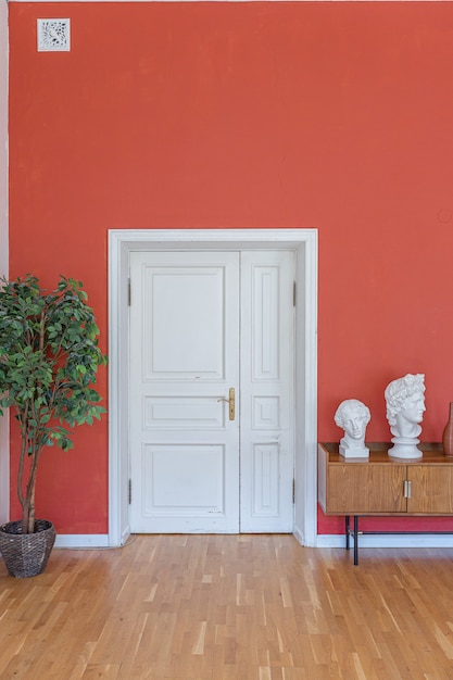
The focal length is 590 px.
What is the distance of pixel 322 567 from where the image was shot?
3.87m

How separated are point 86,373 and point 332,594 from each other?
2.01 metres

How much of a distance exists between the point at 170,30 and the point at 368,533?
377cm

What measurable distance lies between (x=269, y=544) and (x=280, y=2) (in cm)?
385

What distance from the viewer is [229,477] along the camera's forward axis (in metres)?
4.52

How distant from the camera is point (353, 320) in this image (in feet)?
13.9

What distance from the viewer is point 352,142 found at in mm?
4203

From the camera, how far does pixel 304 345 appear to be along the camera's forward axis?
4.25 meters

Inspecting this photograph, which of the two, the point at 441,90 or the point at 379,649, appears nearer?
the point at 379,649

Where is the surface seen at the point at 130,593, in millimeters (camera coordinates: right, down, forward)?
(-560, 1487, 3486)

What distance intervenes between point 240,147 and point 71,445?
2.36 meters

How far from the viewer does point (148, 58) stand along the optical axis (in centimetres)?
421

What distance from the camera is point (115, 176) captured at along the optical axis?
166 inches

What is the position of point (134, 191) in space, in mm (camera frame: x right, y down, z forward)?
(-656, -1054, 4227)

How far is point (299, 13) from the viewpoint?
419 centimetres

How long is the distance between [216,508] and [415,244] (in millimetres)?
2436

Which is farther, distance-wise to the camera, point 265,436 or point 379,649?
point 265,436

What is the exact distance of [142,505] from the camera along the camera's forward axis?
4.52 metres

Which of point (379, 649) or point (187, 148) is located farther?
point (187, 148)

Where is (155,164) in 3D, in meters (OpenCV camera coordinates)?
(-0.50, -1.25, 4.22)

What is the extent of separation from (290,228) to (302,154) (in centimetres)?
53
